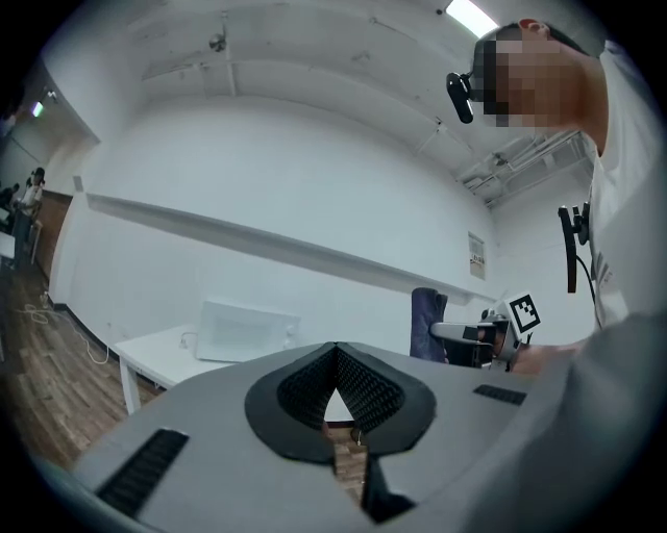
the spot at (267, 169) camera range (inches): 42.1
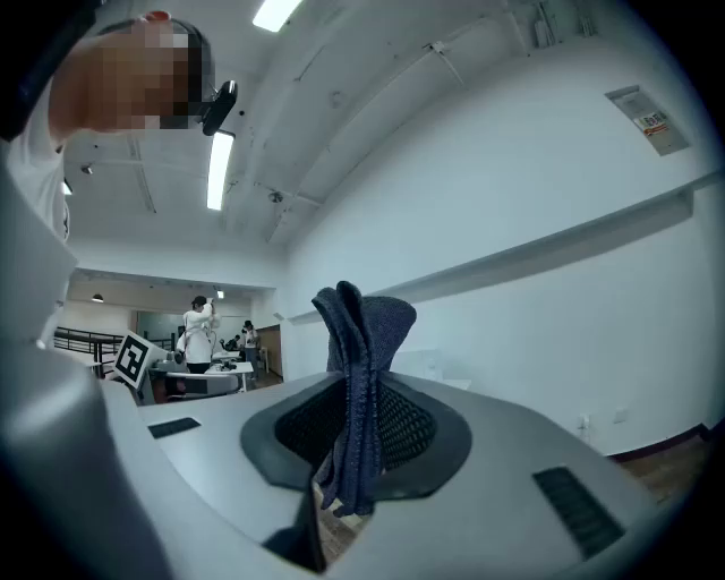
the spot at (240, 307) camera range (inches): 205.8
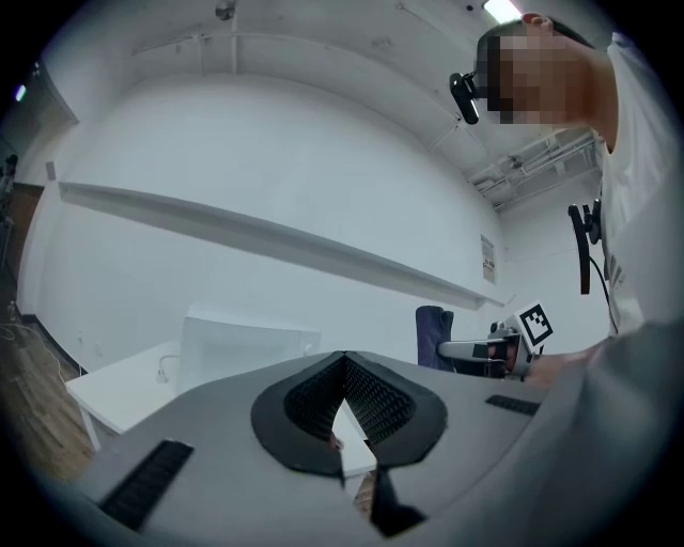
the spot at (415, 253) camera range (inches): 43.4
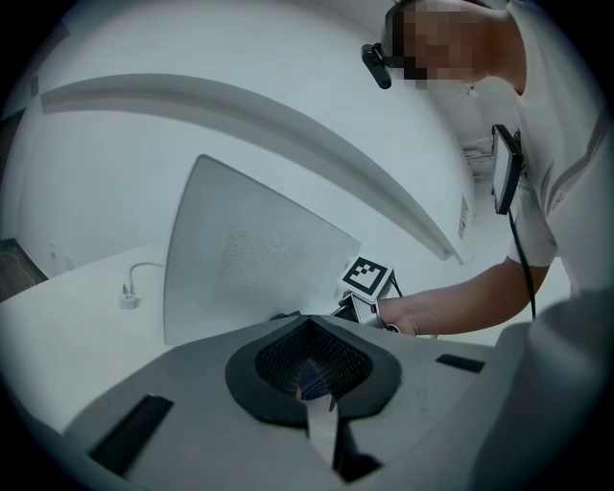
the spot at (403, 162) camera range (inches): 29.7
